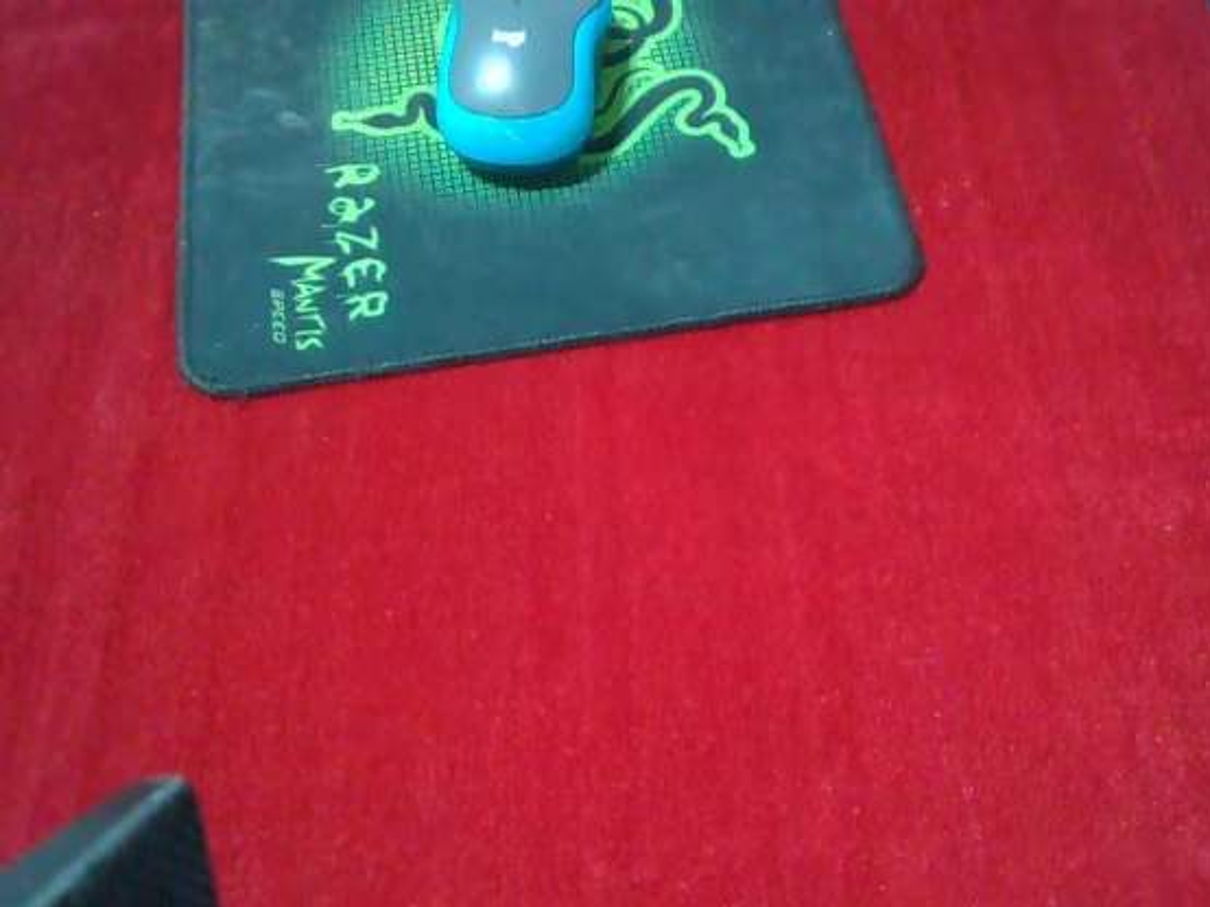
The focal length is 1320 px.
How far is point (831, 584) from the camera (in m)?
0.39
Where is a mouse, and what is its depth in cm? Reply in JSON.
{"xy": [520, 60], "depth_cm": 45.0}
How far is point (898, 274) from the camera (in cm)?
44.9
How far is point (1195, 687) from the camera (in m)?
0.38
